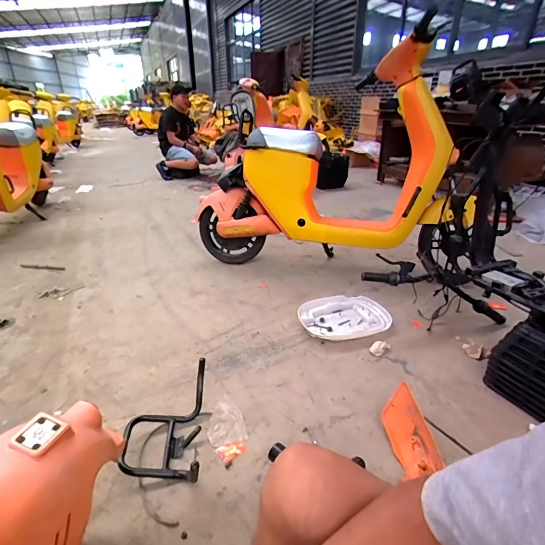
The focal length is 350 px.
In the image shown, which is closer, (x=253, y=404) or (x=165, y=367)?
(x=253, y=404)

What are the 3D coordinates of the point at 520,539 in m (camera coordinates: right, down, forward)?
(0.174, 0.187, 0.244)

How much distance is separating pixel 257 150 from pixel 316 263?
26.25 inches

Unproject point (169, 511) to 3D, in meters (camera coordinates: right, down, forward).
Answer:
(-0.225, 0.523, 0.762)

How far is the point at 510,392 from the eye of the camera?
39.54 inches

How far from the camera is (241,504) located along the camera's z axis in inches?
30.49

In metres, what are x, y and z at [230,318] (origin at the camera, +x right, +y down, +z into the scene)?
(-0.169, 0.187, 1.413)

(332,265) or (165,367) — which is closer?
(165,367)

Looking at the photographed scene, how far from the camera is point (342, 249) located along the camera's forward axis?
1.939m

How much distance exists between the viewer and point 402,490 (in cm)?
32.5

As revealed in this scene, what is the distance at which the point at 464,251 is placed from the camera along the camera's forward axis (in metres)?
1.710

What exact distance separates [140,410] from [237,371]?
31.2 centimetres

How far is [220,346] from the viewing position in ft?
4.146

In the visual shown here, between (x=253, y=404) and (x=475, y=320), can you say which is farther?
(x=475, y=320)

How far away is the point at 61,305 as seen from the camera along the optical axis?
1.547 metres

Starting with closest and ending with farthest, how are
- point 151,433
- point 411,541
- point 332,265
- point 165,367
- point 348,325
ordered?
point 411,541 → point 151,433 → point 165,367 → point 348,325 → point 332,265

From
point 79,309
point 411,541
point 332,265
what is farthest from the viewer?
point 332,265

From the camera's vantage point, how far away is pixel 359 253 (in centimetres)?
189.0

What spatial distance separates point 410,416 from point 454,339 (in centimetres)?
49.4

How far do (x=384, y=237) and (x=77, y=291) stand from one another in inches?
57.61

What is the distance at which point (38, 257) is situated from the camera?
6.642 feet

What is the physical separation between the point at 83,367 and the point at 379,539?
1150 mm

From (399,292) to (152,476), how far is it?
47.63 inches
